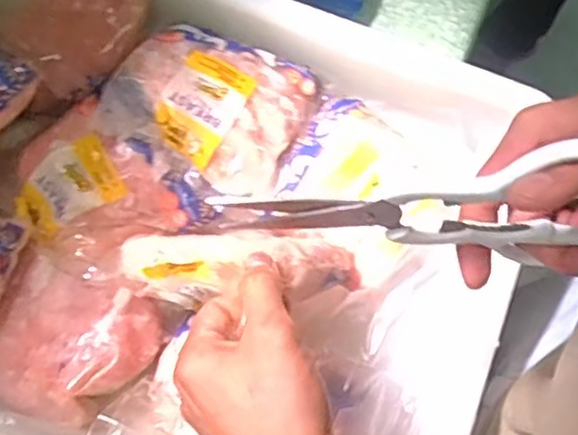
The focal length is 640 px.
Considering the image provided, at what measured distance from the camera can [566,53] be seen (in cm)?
145.8

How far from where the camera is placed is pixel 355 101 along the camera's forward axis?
21.27 inches

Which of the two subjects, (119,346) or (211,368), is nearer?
(211,368)

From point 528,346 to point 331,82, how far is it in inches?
11.00

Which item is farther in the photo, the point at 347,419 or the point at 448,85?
the point at 448,85

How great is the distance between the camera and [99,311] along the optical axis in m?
0.462

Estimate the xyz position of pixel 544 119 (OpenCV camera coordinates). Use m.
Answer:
(0.123, -0.047, 0.311)

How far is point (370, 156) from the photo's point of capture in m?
0.513

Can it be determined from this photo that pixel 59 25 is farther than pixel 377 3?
No

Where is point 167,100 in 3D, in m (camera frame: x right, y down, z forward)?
(-0.091, -0.088, 0.483)

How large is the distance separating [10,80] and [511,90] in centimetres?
39.0

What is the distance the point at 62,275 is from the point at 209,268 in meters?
0.148

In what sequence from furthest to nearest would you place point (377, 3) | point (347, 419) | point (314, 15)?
1. point (377, 3)
2. point (314, 15)
3. point (347, 419)

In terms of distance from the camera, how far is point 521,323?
0.548 meters

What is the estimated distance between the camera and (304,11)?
53.3cm

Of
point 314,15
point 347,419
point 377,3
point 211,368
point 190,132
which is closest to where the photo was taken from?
point 211,368

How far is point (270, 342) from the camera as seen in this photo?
321mm

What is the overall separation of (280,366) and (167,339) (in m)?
0.187

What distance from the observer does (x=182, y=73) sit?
50.2cm

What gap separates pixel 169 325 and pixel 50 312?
0.086 m

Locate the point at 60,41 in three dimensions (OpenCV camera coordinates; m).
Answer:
(-0.184, -0.142, 0.517)

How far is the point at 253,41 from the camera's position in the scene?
552mm

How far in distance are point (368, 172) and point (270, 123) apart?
0.087 m
